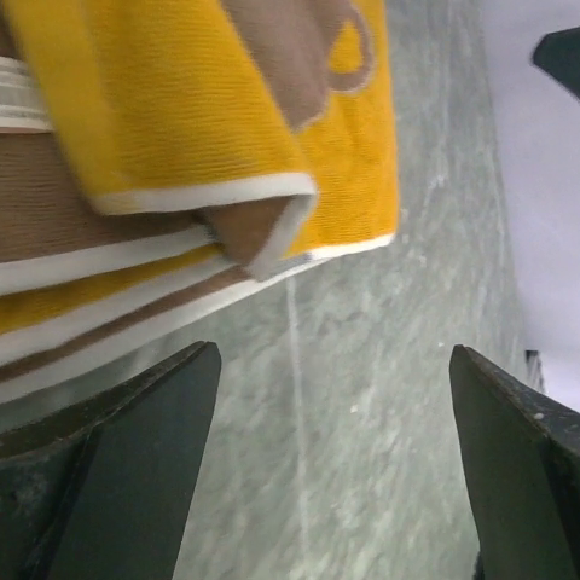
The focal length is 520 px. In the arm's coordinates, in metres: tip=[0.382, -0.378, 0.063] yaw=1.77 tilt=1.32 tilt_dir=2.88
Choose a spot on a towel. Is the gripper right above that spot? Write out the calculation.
Towel: pixel (44, 247)
Spot straight below the gripper: (193, 356)
Error right in the image ≈ -0.065 m
Error up in the image ≈ 0.021 m
Image right, in the arm's axes = (cos(yaw), sin(yaw)) = (cos(1.77), sin(1.77)) = (-0.198, 0.980)
Image up, in the arm's axes = (-sin(yaw), cos(yaw)) = (-0.980, -0.198)
Move = error right × image right + error up × image up = -0.065 × (-0.198, 0.980) + 0.021 × (-0.980, -0.198) = (-0.008, -0.068) m
Target = tip + move = (0.382, -0.378) + (-0.008, -0.068) = (0.374, -0.446) m
Distance to move = √((-0.008)² + (-0.068)²) = 0.068 m
Lined up (within 0.02 m)? 0.068 ≥ 0.02, so no
